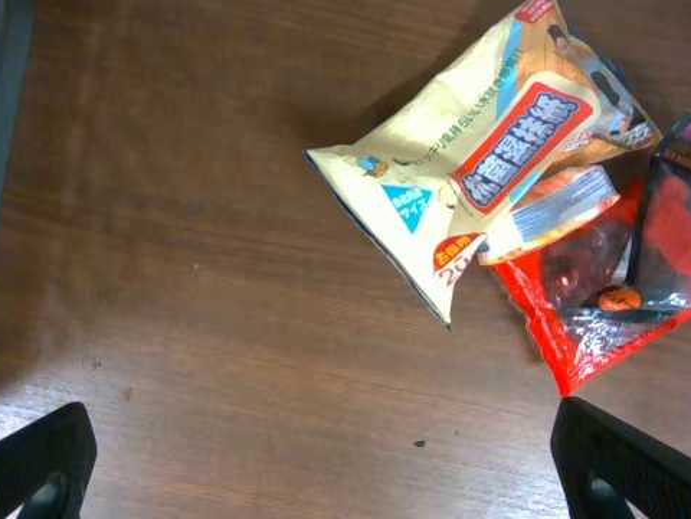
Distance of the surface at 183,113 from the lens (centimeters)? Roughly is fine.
Around 33 centimeters
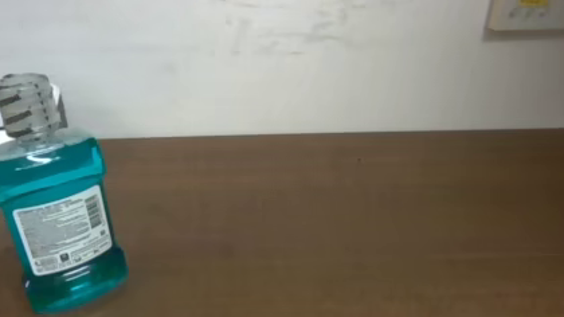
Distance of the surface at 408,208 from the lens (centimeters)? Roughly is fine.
Around 47 centimeters
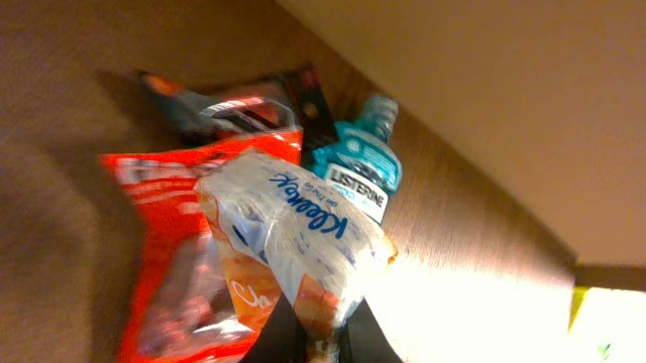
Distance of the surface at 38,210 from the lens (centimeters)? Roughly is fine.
Around 19 centimeters
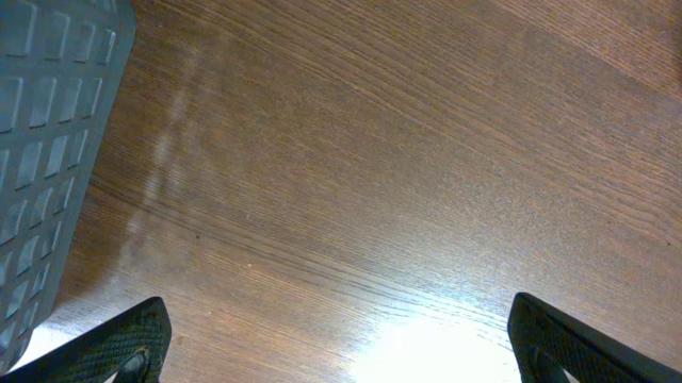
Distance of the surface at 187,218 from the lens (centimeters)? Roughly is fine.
Around 30 centimeters
